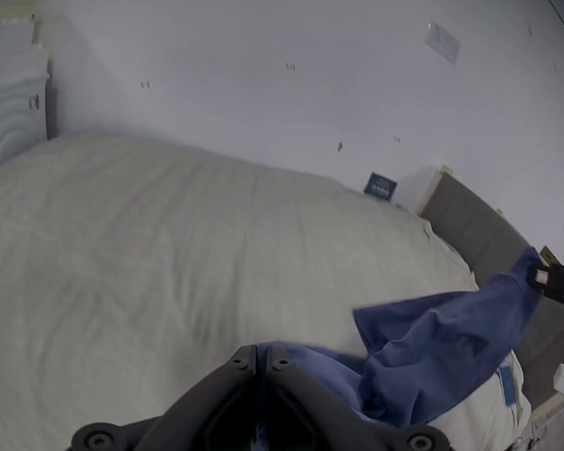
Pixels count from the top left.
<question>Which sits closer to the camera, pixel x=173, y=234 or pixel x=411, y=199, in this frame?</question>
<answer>pixel x=173, y=234</answer>
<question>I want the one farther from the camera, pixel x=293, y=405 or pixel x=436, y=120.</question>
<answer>pixel x=436, y=120</answer>
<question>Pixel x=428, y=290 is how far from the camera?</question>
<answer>about 23.2 inches</answer>
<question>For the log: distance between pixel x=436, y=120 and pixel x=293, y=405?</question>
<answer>about 54.7 inches</answer>
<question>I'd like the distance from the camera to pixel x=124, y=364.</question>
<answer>about 8.7 inches</answer>
